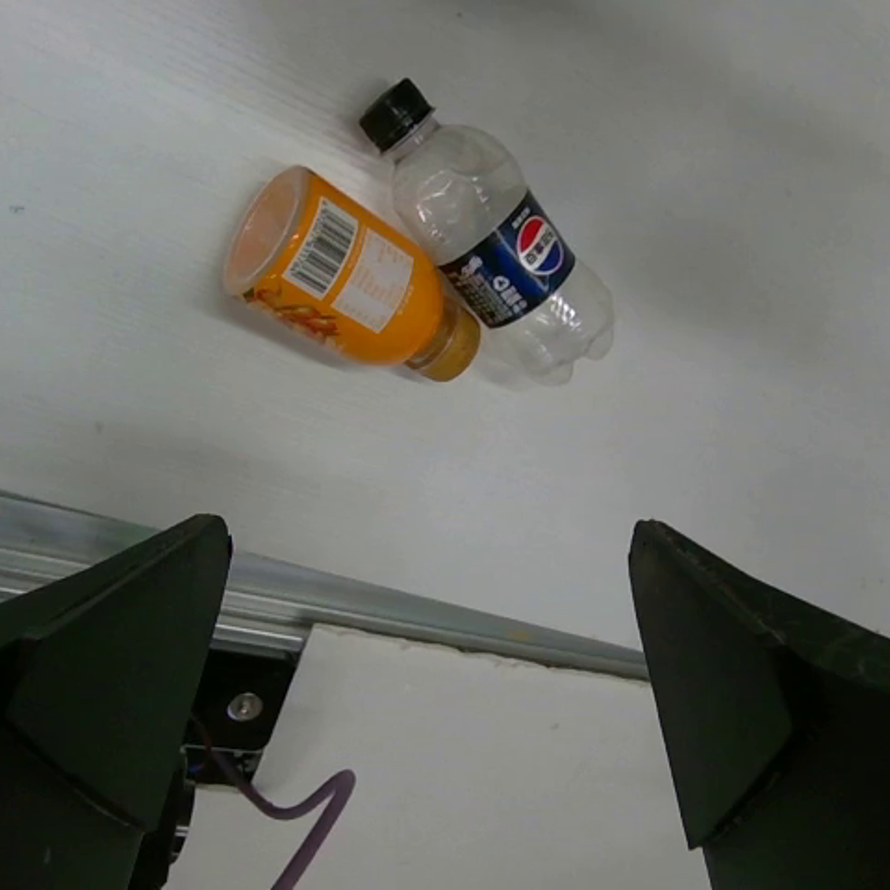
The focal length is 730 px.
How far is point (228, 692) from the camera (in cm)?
42.9
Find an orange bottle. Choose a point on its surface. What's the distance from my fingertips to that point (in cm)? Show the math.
Where the fingertips would meet: at (425, 534), depth ≈ 14.9 cm
Orange bottle: at (314, 260), depth ≈ 28.8 cm
Ahead = object depth − fingertip depth = 28.8 − 14.9 = 13.9 cm
Right of the fingertips ≈ -4.9 cm
Down from the fingertips ≈ -9.3 cm
Distance = √(ahead² + right² + down²) = √(13.9² + (-4.9)² + (-9.3)²) = 17.4 cm
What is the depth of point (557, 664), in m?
0.499
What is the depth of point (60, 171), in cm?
31.4
